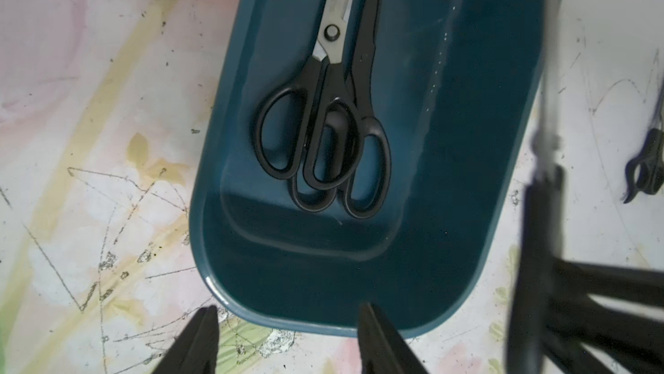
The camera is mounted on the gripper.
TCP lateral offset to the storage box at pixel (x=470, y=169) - right: 11.7 centimetres
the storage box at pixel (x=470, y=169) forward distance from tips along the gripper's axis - 10.8 centimetres
